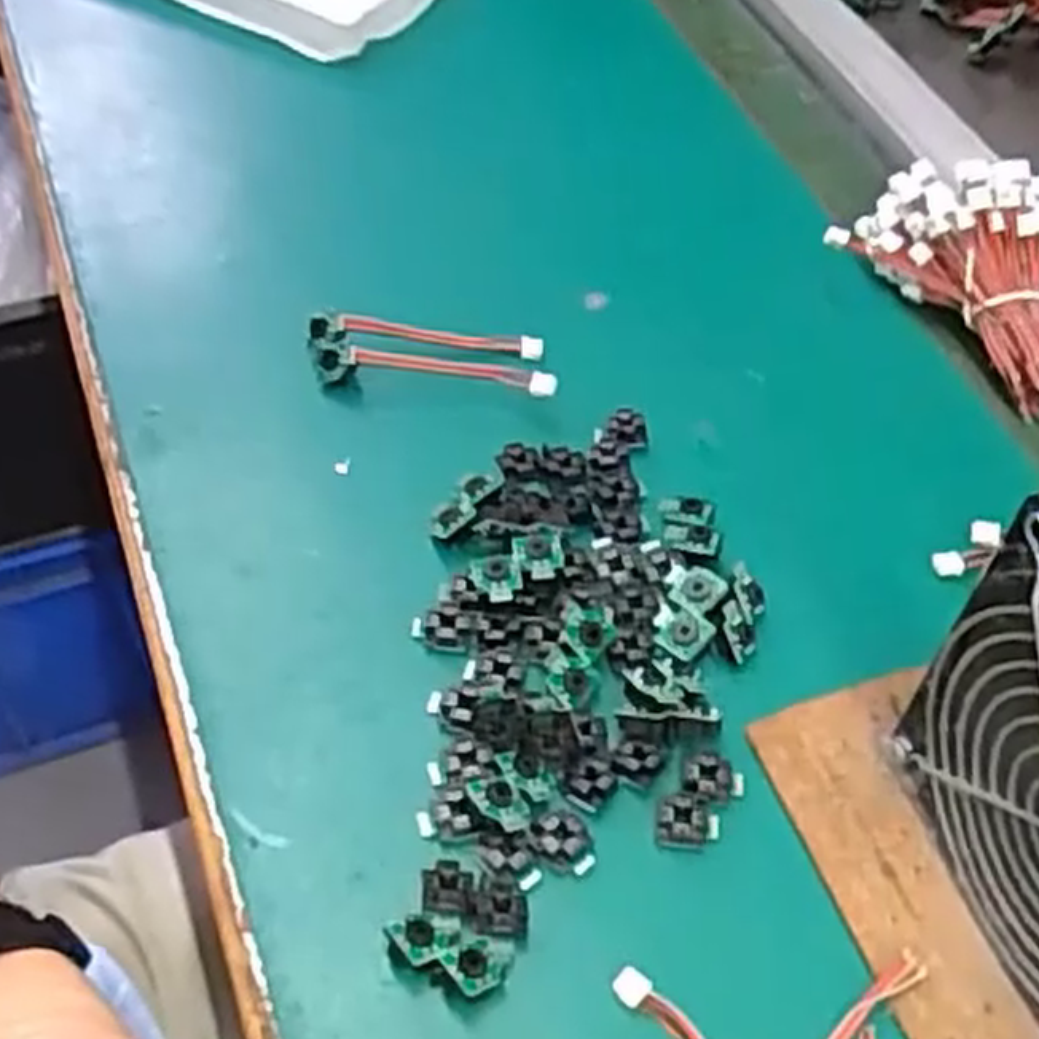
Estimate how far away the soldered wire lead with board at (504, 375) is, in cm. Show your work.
Endpoints: (314, 364), (555, 376)
Real size: about 8.7 cm
Size in pixels = sqrt((555 - 314)^2 + (376 - 364)^2) = 241 px
Focal length: about 1270 px
Depth = focal length * real size / size in pixels = 1270 * 8.7 / 241 = 45.8 cm
